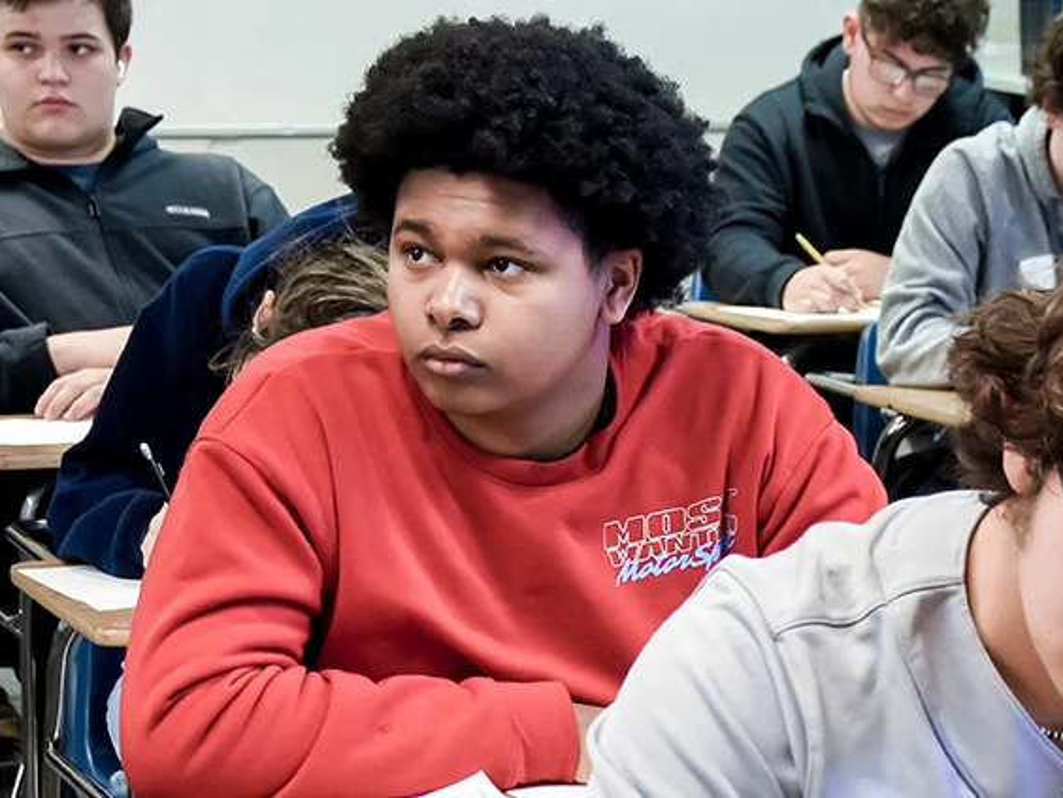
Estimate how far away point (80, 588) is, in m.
1.88
